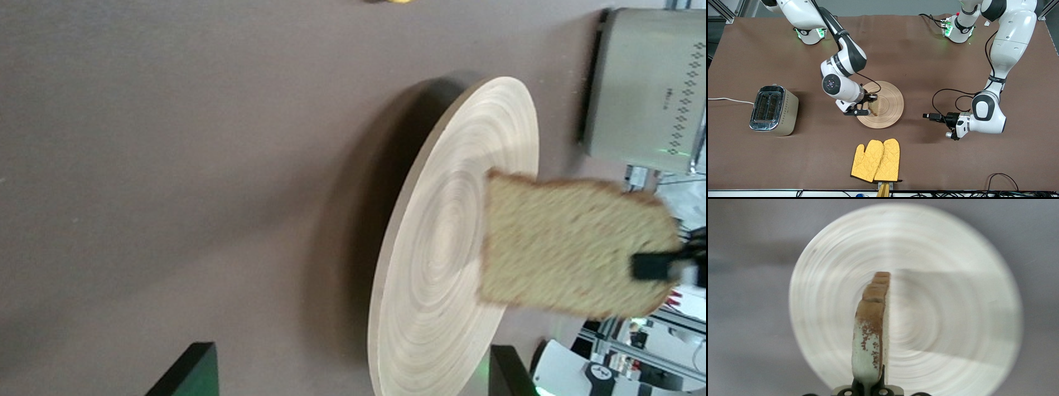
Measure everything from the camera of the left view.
Query: Is the toast near [564, 248] less than 8 inches from the gripper's fingertips?
Options: Yes | No
Result: No
Query: In this image, how far are the gripper's fingertips from the plate near [443, 275]?
Options: 23.6 inches | 11.5 inches
Result: 11.5 inches
